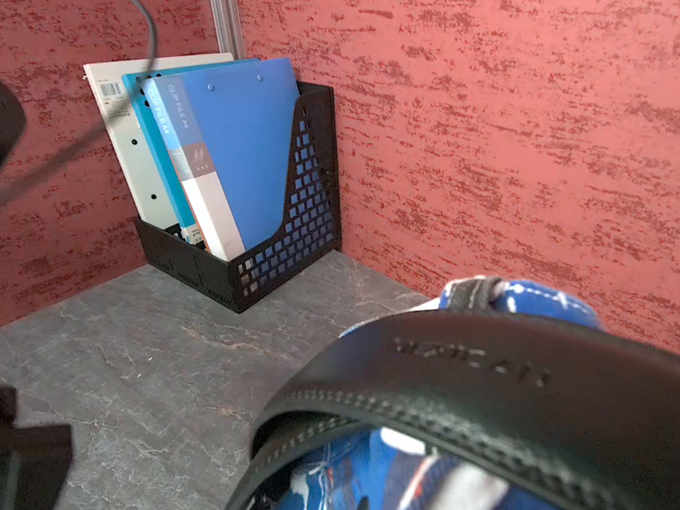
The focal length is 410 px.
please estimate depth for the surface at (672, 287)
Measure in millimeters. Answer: 415
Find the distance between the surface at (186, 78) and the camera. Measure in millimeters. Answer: 615
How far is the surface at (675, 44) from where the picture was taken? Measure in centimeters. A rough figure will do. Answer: 35
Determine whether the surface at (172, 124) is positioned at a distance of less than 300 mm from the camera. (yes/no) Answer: No.
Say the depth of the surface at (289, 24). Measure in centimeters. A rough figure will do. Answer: 73
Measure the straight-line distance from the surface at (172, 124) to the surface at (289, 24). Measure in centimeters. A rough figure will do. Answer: 27
